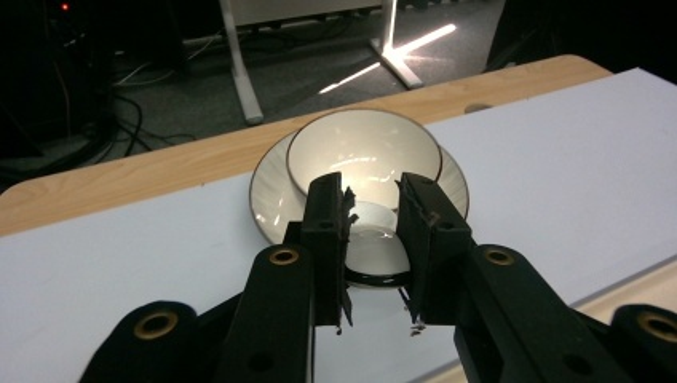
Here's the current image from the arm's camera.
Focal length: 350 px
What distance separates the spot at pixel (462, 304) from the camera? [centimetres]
About 7.9 centimetres from the camera.

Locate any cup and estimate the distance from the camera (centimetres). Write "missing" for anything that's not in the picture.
(363, 147), 29.9 centimetres

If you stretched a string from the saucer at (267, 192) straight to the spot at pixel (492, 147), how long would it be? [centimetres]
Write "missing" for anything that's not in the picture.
About 24.1 centimetres.

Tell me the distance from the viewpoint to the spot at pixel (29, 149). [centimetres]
Somewhere near 115.4 centimetres.

